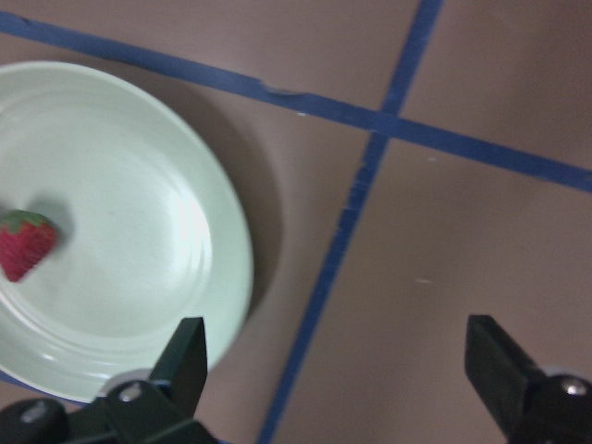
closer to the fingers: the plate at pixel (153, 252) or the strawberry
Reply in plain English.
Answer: The plate is nearest.
